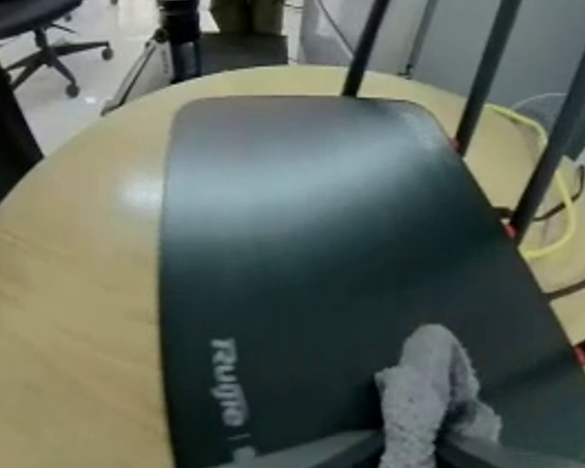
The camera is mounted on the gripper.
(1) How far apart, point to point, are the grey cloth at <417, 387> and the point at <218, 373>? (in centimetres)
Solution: roughly 6.7cm
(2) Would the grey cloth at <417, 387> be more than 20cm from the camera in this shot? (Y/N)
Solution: N
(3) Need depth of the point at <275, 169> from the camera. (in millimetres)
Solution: Around 171mm.
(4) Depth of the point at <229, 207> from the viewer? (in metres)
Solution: Looks like 0.155m.
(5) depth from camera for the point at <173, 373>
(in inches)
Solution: Approximately 4.4in.
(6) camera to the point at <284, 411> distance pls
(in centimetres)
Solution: Maybe 10.3cm.
